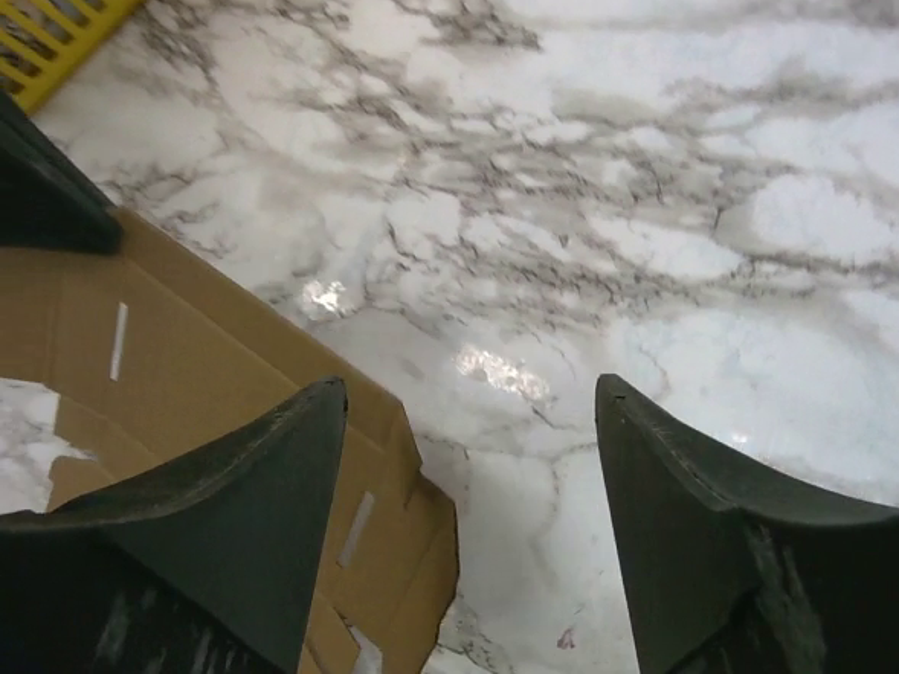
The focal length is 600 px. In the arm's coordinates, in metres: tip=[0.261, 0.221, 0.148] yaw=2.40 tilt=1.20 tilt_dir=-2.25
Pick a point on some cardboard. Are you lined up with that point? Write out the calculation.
Cardboard: at (185, 337)
Going straight down, the gripper lands at: (526, 448)
Gap right in the image: about -0.114 m
Gap up in the image: about 0.033 m
Image right, in the arm's axes = (cos(yaw), sin(yaw)) = (cos(2.40), sin(2.40)) = (-0.737, 0.675)
Image up, in the arm's axes = (-sin(yaw), cos(yaw)) = (-0.675, -0.737)
Move = gap right * image right + gap up * image up = -0.114 * (-0.737, 0.675) + 0.033 * (-0.675, -0.737) = (0.062, -0.101) m
New position = tip + move = (0.261, 0.221) + (0.062, -0.101) = (0.323, 0.120) m
Distance to move = sqrt(0.062^2 + (-0.101)^2) = 0.119 m
Lined up (within 0.02 m)? 0.119 >= 0.02, so no
